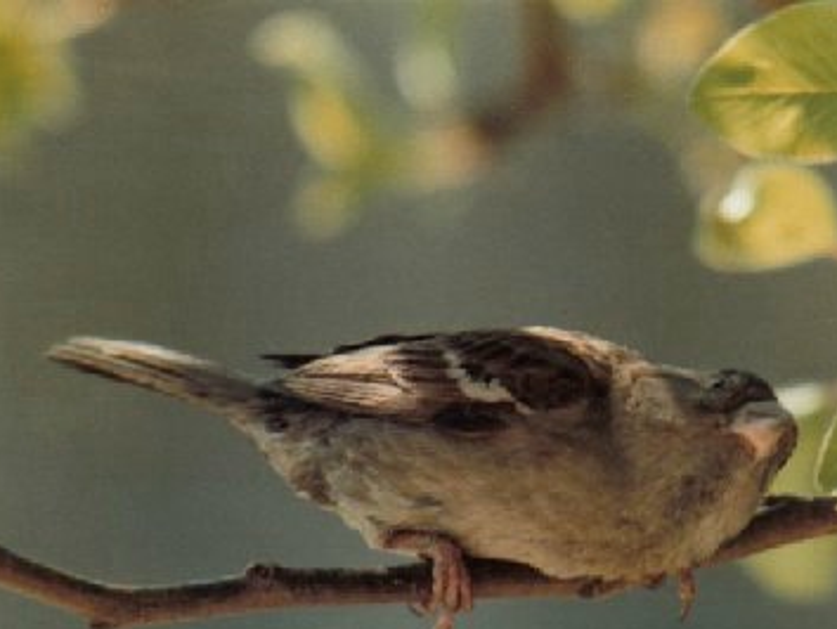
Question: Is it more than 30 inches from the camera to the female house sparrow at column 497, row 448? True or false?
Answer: False

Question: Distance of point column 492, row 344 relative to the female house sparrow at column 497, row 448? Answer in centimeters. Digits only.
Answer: 3

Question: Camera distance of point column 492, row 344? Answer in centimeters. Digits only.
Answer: 58

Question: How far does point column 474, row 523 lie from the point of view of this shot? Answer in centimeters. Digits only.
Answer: 54

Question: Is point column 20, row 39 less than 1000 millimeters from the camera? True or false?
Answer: True

